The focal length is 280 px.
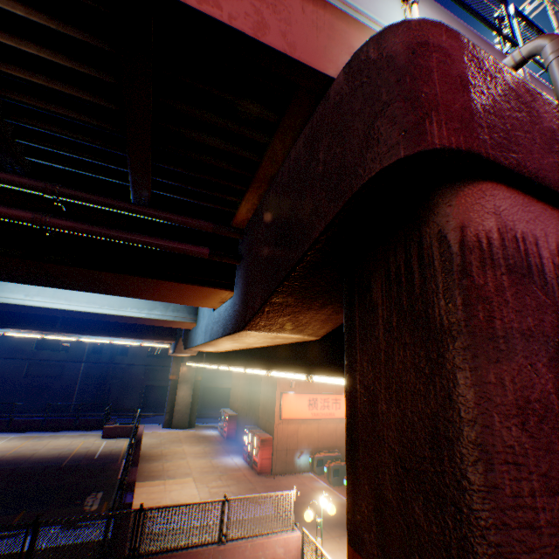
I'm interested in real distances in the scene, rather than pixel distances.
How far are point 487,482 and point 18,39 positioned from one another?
5.52 m

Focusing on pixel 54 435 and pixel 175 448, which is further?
pixel 54 435

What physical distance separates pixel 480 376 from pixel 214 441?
1036 inches

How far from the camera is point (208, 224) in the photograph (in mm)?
5215

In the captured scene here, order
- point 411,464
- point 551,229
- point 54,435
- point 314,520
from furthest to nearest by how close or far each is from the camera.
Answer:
point 54,435 → point 314,520 → point 551,229 → point 411,464

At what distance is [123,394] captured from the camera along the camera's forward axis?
117 feet

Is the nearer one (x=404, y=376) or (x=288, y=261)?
(x=404, y=376)

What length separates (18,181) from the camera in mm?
4195

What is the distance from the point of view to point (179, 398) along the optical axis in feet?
91.7

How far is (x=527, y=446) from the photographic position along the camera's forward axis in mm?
1586

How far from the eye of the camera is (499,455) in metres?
1.57

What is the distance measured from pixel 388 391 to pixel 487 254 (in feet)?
4.08

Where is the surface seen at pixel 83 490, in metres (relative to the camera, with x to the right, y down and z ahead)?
(-9.60, 10.33, 13.69)

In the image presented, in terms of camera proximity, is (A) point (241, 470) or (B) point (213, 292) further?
(A) point (241, 470)

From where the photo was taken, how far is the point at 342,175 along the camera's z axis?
2.36 m

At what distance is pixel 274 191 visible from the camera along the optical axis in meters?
4.07

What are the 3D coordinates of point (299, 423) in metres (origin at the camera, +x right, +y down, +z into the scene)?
(1.31, 9.56, 18.59)

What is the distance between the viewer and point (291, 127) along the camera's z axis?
3439 millimetres

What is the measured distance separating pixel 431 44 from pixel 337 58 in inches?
43.3

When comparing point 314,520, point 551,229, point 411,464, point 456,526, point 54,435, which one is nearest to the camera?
point 456,526

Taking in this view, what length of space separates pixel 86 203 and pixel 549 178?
5.88 m

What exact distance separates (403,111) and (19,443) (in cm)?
2980

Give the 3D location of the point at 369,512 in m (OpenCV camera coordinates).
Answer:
(0.71, 1.82, 2.19)
